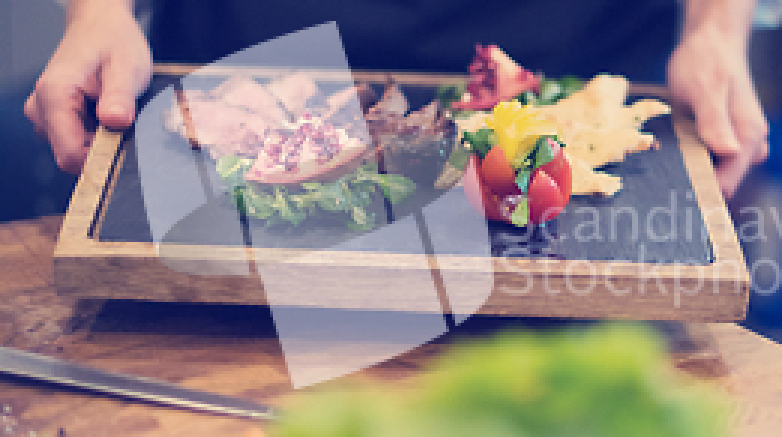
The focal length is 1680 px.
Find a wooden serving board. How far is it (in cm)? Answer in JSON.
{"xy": [343, 270], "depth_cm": 86.2}
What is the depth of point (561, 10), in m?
1.18
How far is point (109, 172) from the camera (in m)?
0.93
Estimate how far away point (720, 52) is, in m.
1.07
